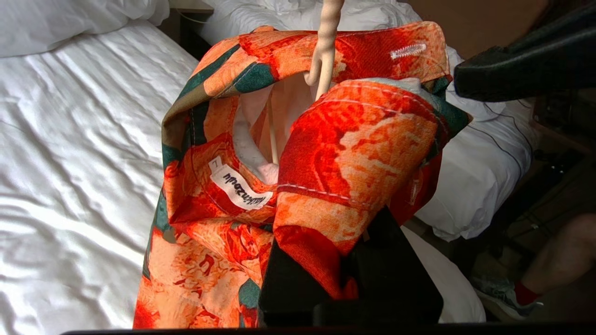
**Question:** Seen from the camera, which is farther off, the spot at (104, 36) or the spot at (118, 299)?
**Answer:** spot at (104, 36)

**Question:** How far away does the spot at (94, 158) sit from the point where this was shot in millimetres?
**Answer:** 516

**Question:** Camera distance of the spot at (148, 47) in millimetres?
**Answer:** 857

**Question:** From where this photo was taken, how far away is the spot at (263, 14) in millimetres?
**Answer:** 1477

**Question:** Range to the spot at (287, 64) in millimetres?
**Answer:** 128

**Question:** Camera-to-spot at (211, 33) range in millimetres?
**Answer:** 1587

